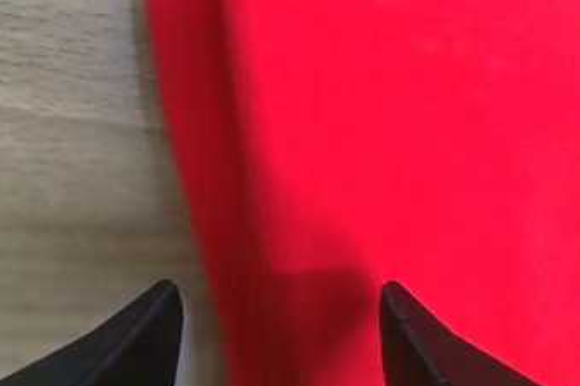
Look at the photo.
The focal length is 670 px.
Operator: How much lateral travel brings the tool tip in line with the red cloth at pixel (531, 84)?
Robot: 6.7 cm right.
Operator: Would a 10 cm advance of the TCP along its approach vector fall short of the red cloth? Return a boolean.
Robot: false
